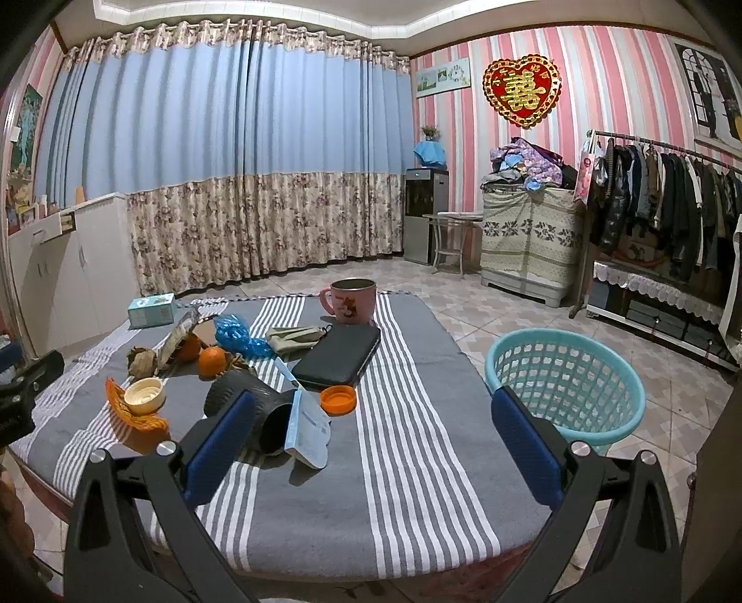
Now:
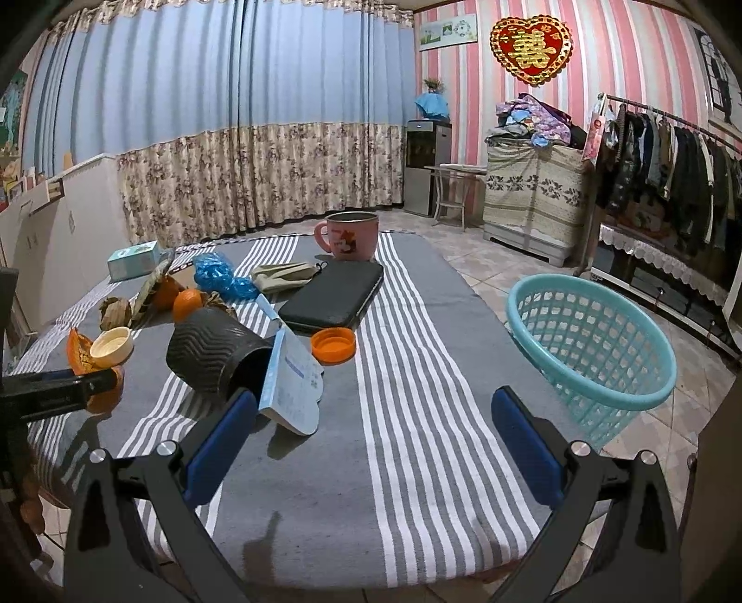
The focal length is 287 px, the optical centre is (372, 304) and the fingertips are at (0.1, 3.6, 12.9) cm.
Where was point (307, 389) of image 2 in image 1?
[319, 434]
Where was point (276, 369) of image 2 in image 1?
[296, 420]
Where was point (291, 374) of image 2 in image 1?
[307, 423]
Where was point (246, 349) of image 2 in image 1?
[273, 405]
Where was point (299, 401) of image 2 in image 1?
[313, 444]
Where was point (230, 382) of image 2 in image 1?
[262, 431]
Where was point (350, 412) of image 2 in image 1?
[355, 451]
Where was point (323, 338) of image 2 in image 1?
[330, 394]
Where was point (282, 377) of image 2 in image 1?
[300, 426]
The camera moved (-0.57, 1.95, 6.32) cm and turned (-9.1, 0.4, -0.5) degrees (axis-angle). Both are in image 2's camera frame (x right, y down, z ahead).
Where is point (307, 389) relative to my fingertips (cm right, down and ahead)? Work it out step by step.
Match in image 1: (319, 434)
Lens distortion: too large to triangulate
Depth by eye ≈ 19.0 cm
Right of the camera ≈ -4.5 cm
Down from the camera ≈ 5.9 cm
Offset = (right, down, depth) − fingertips = (-4.5, 5.9, 19.0) − (0.1, 3.6, 12.9) = (-4.6, 2.3, 6.1) cm
Between the fingers? no
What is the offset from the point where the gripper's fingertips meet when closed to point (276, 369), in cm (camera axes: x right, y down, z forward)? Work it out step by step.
Match in image 1: (296, 420)
Lens distortion: too large to triangulate
Depth by eye ≈ 16.6 cm
Right of the camera ≈ -5.9 cm
Down from the camera ≈ 4.0 cm
Offset = (right, down, depth) − fingertips = (-5.9, 4.0, 16.6) − (0.1, 3.6, 12.9) = (-6.0, 0.4, 3.7) cm
Between the fingers? no
